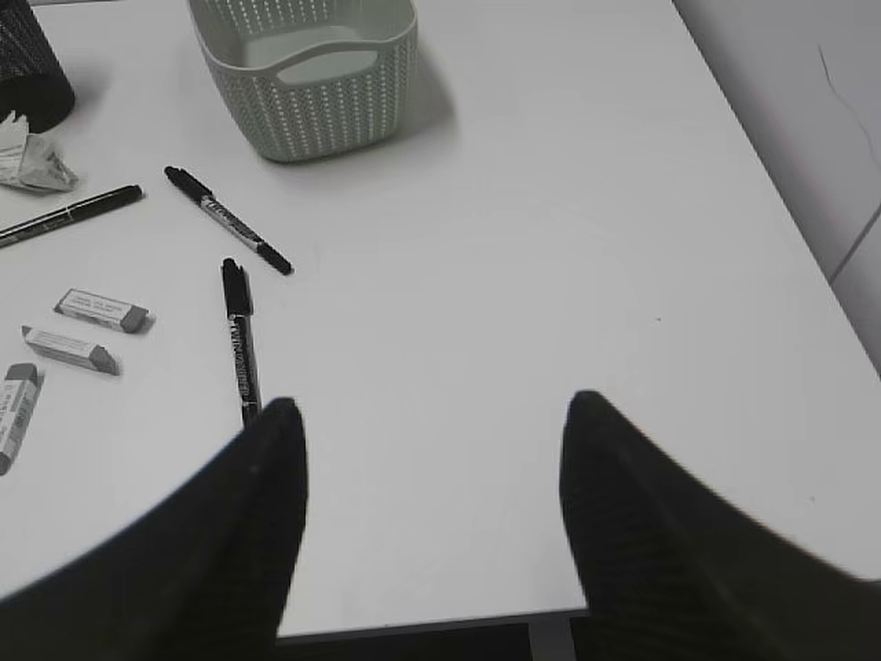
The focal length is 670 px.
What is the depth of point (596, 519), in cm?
10.1
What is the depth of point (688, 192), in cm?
48.7
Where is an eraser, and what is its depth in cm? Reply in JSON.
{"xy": [77, 303], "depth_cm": 42.5}
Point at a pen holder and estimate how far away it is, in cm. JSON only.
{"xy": [35, 88], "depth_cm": 52.7}
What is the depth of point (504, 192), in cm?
49.1
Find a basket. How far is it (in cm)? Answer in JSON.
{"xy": [313, 75], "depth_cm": 49.0}
